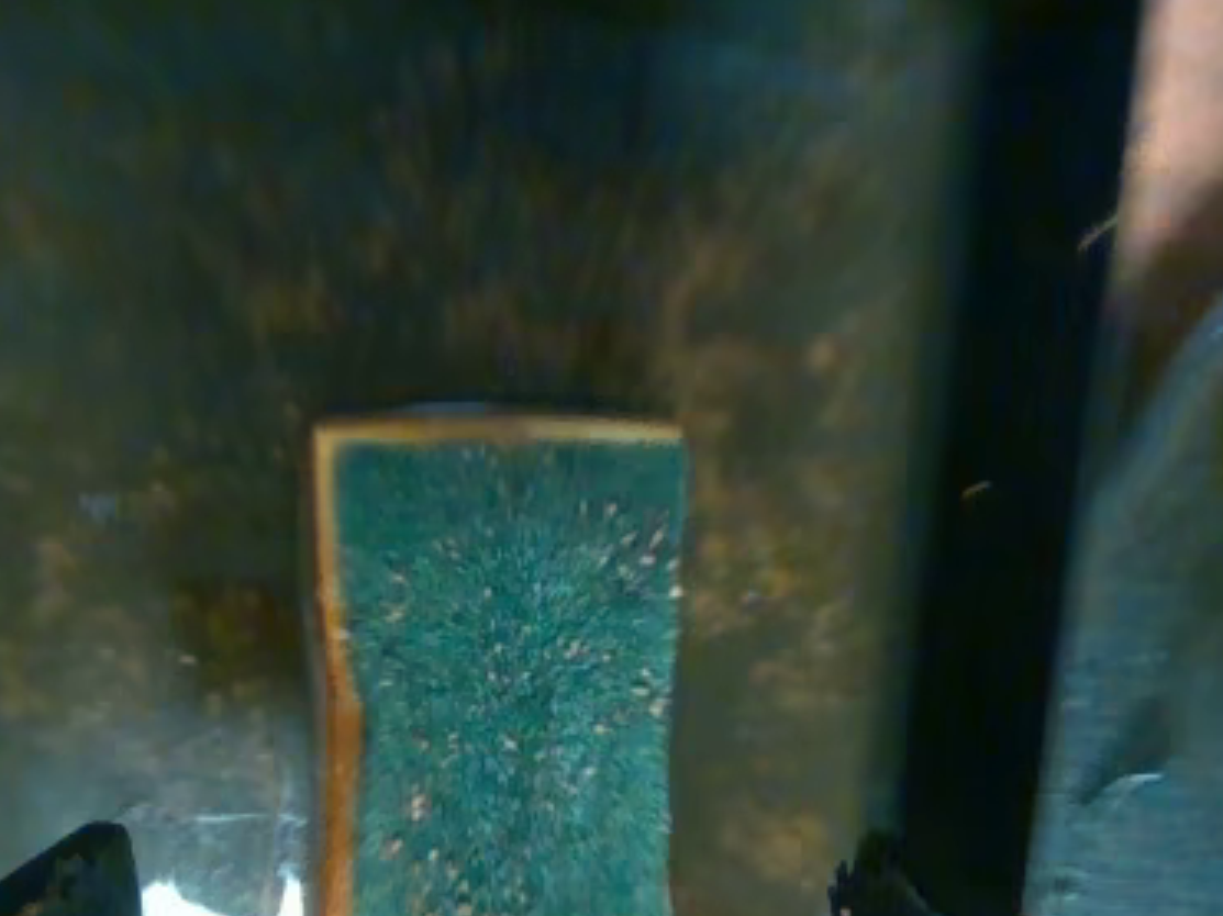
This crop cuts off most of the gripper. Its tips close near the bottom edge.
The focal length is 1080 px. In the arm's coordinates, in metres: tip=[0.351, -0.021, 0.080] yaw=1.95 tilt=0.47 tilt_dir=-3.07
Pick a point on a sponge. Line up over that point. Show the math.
Sponge: at (509, 719)
Where the gripper would land: (427, 740)
Offset right in the picture ≈ 0.012 m
Offset up in the picture ≈ 0.003 m
Picture right, in the arm's axes = (cos(yaw), sin(yaw)) = (cos(1.95), sin(1.95)) = (-0.370, 0.929)
Picture up, in the arm's axes = (-sin(yaw), cos(yaw)) = (-0.929, -0.370)
Move = offset right × picture right + offset up × picture up = 0.012 × (-0.370, 0.929) + 0.003 × (-0.929, -0.370) = (-0.007, 0.010) m
Target = tip + move = (0.351, -0.021) + (-0.007, 0.010) = (0.344, -0.011) m
Length of the move = √((-0.007)² + 0.010²) = 0.012 m
Lined up before moving (within 0.02 m)? 0.012 < 0.02, so yes
